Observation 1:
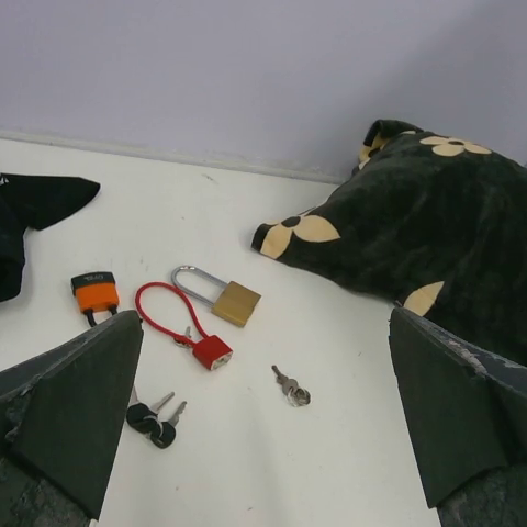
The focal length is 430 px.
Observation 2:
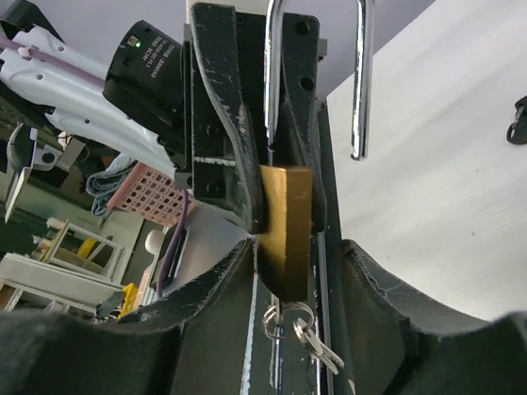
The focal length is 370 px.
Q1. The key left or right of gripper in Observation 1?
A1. Left.

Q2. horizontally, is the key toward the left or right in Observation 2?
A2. Right.

